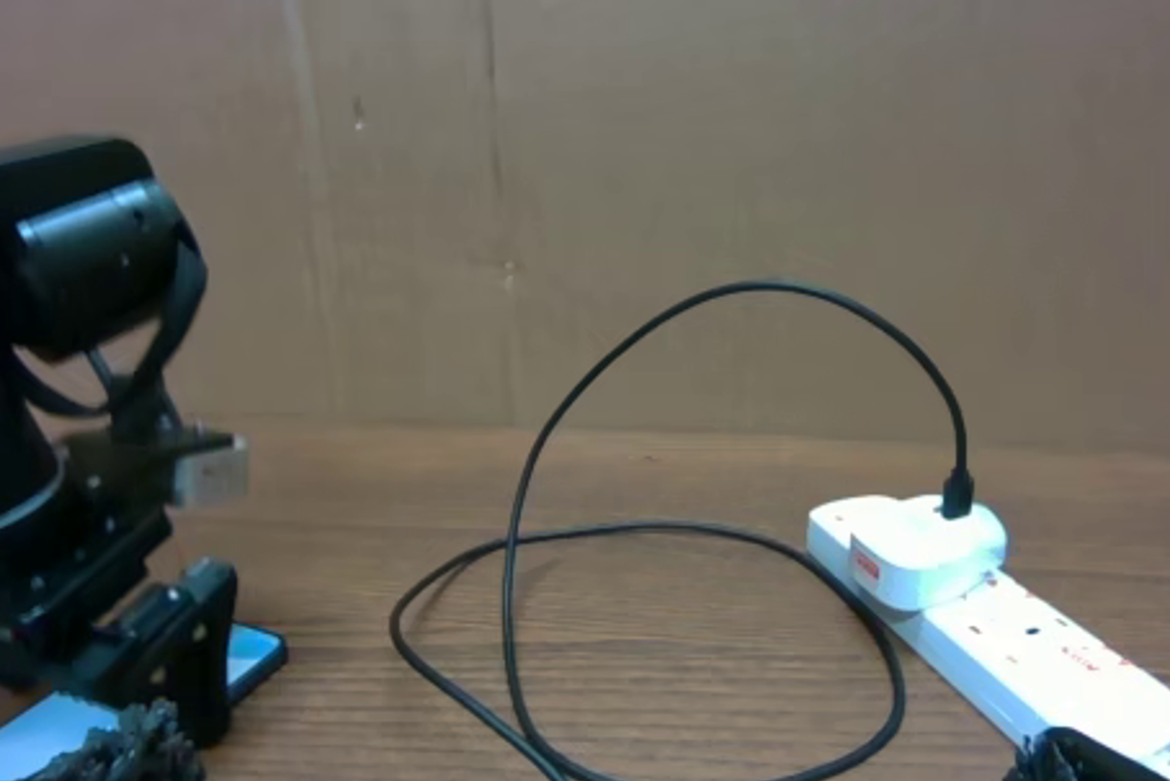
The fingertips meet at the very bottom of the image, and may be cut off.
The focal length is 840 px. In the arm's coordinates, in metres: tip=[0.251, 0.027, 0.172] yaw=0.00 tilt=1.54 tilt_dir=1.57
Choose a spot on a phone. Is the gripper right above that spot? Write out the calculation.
Phone: at (52, 725)
Going straight down, the gripper lands: below the picture
Gap right in the picture ≈ -0.246 m
Gap up in the picture ≈ 0.197 m
Picture right, in the arm's axes = (cos(yaw), sin(yaw)) = (cos(0.00), sin(0.00)) = (1.000, 0.000)
Picture up, in the arm's axes = (-sin(yaw), cos(yaw)) = (0.000, 1.000)
Move = gap right · picture right + gap up · picture up = -0.246 · (1.000, 0.000) + 0.197 · (0.000, 1.000) = (-0.246, 0.197) m
Goal = tip + move = (0.251, 0.027) + (-0.246, 0.197) = (0.005, 0.224) m
Distance to move = √((-0.246)² + 0.197²) = 0.315 m
Lined up (within 0.02 m)? 0.315 ≥ 0.02, so no
